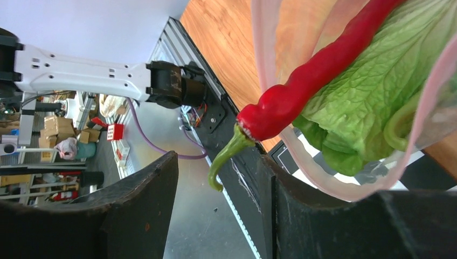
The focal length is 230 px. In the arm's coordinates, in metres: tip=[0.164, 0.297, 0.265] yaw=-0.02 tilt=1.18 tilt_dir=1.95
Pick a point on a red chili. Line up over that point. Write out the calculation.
Red chili: at (318, 75)
Going straight down, the gripper lands at: (345, 157)
Gap right in the picture: about 0.054 m (as if seen from straight overhead; perspective puts the point's pixel left of the landing spot)
Gap up in the picture: about 0.049 m
Picture right, in the arm's axes = (cos(yaw), sin(yaw)) = (cos(-0.02), sin(-0.02)) = (1.000, -0.020)
Picture up, in the arm's axes = (-sin(yaw), cos(yaw)) = (0.020, 1.000)
Move = gap right * picture right + gap up * picture up = 0.054 * (1.000, -0.020) + 0.049 * (0.020, 1.000) = (0.055, 0.048) m
Target = tip + move = (0.164, 0.297) + (0.055, 0.048) = (0.219, 0.345) m
Distance to move = sqrt(0.055^2 + 0.048^2) = 0.073 m
Lined up before the move (within 0.02 m)? 0.073 >= 0.02, so no
